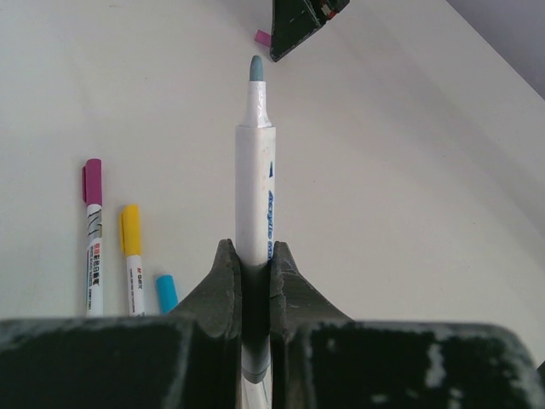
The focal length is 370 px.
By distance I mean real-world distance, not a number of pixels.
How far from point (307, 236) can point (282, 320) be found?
25.9cm

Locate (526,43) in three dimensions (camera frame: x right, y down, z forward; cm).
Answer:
(45.6, -28.8, 66.3)

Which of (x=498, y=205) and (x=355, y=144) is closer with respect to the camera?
(x=355, y=144)

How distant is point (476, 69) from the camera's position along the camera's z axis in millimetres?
618

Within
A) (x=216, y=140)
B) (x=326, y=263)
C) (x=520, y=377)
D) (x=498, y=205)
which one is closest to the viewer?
(x=520, y=377)

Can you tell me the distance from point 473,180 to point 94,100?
0.435 m

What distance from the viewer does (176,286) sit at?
0.875ft

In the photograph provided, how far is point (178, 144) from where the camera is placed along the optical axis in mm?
333

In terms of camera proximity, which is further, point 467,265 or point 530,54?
point 530,54

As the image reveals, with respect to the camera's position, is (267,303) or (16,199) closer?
(267,303)

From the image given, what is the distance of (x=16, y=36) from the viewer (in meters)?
0.332

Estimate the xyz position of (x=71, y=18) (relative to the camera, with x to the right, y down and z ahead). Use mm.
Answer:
(-206, -191, 368)

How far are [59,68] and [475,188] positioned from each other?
47.2 centimetres

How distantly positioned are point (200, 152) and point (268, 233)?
0.772ft

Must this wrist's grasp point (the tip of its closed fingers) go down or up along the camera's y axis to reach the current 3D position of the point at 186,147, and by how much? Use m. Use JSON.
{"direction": "up", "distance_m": 0.070}

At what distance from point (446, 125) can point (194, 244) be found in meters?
0.391

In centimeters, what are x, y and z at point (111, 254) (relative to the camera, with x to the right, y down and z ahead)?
(-11.7, 3.6, 26.2)

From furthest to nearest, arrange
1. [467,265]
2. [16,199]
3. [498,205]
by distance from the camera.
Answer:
[498,205] > [467,265] > [16,199]

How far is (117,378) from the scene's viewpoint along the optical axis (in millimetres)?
31

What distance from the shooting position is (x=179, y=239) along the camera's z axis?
11.27 inches

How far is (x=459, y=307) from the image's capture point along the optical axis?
1.144 ft

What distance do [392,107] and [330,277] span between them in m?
0.269

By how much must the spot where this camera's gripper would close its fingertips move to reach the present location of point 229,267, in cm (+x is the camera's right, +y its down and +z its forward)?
(-0.8, 0.0, -4.1)

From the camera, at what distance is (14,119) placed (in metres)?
0.289

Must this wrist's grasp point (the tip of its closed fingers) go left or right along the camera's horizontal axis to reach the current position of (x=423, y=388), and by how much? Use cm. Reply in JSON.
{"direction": "right", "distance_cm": 1.8}

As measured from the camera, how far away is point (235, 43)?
0.437 meters

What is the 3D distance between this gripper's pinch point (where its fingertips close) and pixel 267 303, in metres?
0.065
